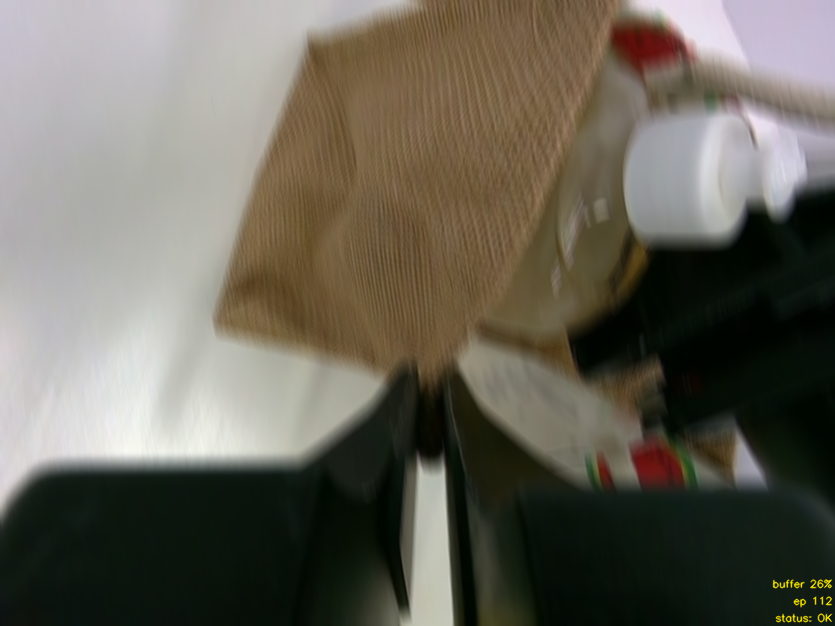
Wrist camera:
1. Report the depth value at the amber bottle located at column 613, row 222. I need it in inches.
I'd estimate 5.1 inches.
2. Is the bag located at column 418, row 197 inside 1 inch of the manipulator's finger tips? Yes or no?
no
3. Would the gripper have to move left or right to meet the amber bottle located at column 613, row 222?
Right, no doubt.
